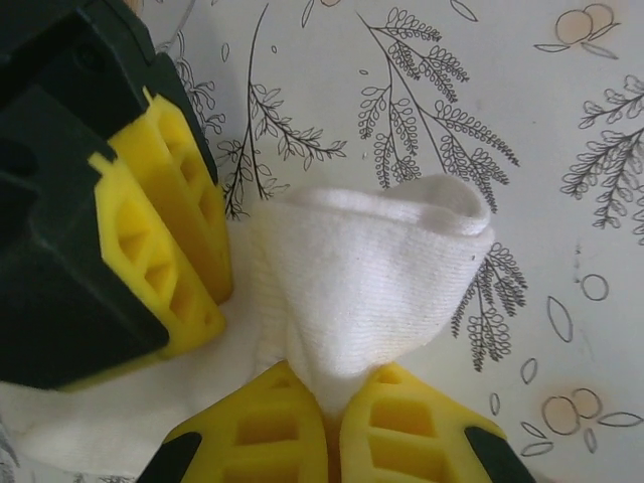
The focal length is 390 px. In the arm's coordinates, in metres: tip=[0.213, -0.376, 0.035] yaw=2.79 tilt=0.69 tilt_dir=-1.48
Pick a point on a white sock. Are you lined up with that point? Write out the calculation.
White sock: pixel (372, 273)
Going straight down, the gripper lands at: (354, 373)
Error right in the picture: about 0.013 m
Error up in the picture: about 0.025 m
Picture right, in the arm's axes = (cos(yaw), sin(yaw)) = (cos(2.79), sin(2.79)) = (-0.939, 0.344)
Picture up, in the arm's axes = (-sin(yaw), cos(yaw)) = (-0.344, -0.939)
Move = error right * picture right + error up * picture up = 0.013 * (-0.939, 0.344) + 0.025 * (-0.344, -0.939) = (-0.021, -0.019) m
Target = tip + move = (0.213, -0.376) + (-0.021, -0.019) = (0.192, -0.395) m
Length of the move = sqrt((-0.021)^2 + (-0.019)^2) = 0.028 m
Lined up (within 0.02 m)? 0.028 >= 0.02, so no
